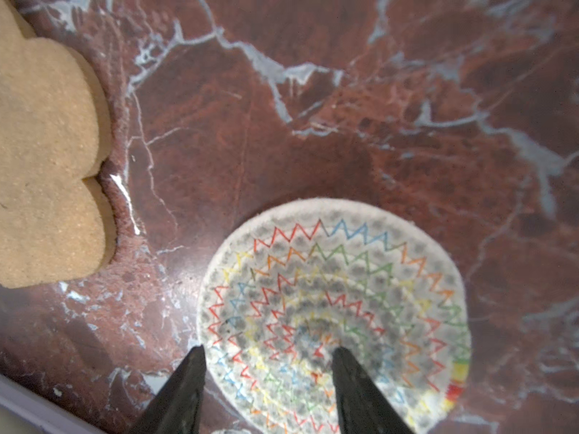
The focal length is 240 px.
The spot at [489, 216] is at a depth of 87 mm.
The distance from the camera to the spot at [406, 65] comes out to 81 mm.
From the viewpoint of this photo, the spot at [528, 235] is 87 mm away.
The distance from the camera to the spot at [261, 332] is 101 mm.
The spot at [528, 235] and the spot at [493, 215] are 12 mm apart.
